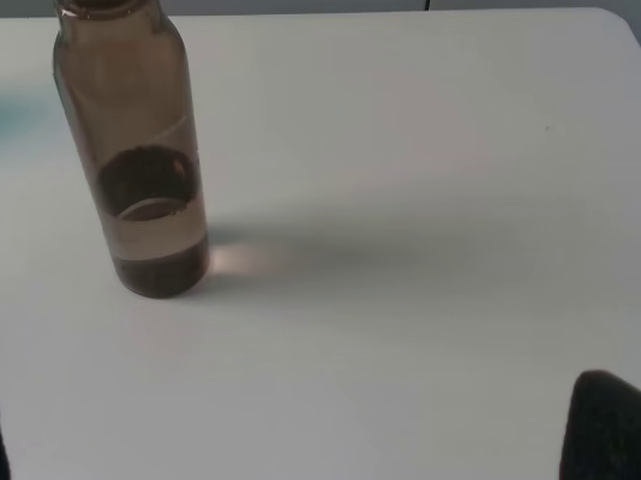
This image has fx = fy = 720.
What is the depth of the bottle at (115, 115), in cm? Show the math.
Physical size ≈ 6.4 cm
Edges: (69, 122), (193, 105)
Apparent size = √((193 - 69)² + (122 - 105)²) = 125 px
Depth = focal length · physical size / apparent size = 720 · 6.4 / 125 = 36.9 cm
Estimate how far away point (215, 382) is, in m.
0.42
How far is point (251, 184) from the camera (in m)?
0.53
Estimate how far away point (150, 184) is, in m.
0.40
